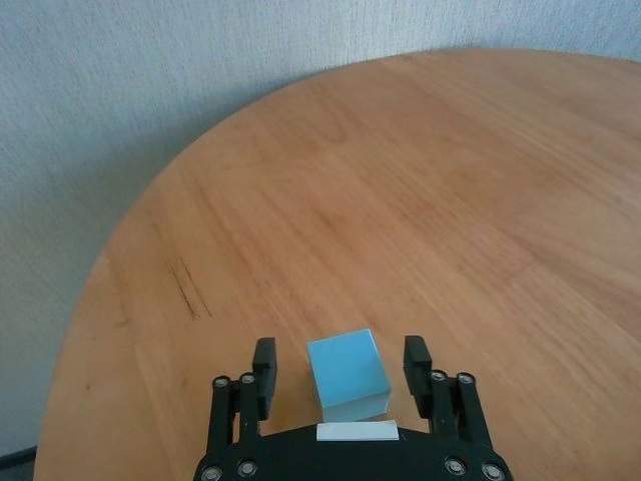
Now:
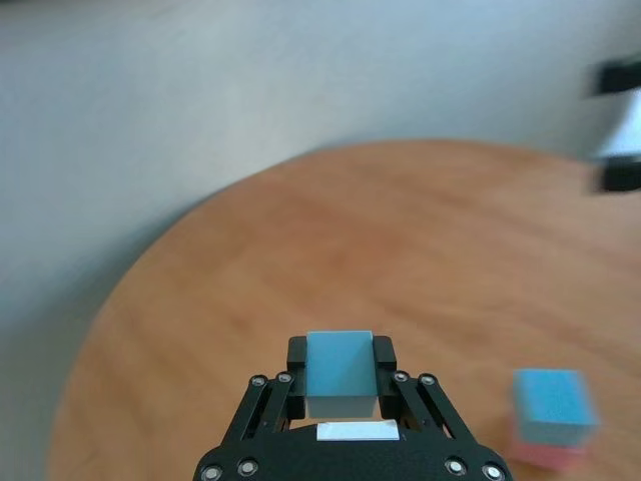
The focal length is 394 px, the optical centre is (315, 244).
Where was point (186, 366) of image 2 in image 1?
[253, 252]
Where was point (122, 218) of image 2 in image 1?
[213, 73]
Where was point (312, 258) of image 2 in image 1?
[435, 167]
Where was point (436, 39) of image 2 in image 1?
out of view
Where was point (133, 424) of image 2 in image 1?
[177, 301]
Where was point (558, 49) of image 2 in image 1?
out of view
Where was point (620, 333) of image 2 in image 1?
out of view
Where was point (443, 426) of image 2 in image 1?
on the gripper
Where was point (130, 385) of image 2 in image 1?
[183, 256]
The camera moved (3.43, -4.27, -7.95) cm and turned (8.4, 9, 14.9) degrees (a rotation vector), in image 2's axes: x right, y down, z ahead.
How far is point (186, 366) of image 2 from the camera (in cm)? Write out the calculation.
In image 1: (253, 252)
Lens distortion: small
Without the rotation = (253, 252) rotated by (-8.4, -9, -14.9) degrees = (199, 336)
Shift in y = 336 - 366 = -30 px
Pixels from centre = 336 - 244 = 92 px
Depth = (focal length × move down - pixels from centre × move ahead) / shift = (394 × (-4.27) - 92 × (-7.95)) / (-30) = (-1682.38 - (-731.4)) / (-30) = -950.98 / (-30) = 31.7 cm
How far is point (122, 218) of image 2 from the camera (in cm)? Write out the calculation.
In image 1: (213, 73)
Lens distortion: small
Without the rotation = (213, 73) rotated by (-8.4, -9, -14.9) degrees = (116, 169)
Shift in y = 169 - 218 = -49 px
Pixels from centre = 169 - 244 = -75 px
Depth = (focal length × move down - pixels from centre × move ahead) / shift = (394 × (-4.27) - (-75) × (-7.95)) / (-49) = (-1682.38 - 596.25) / (-49) = -2278.63 / (-49) = 46.5 cm
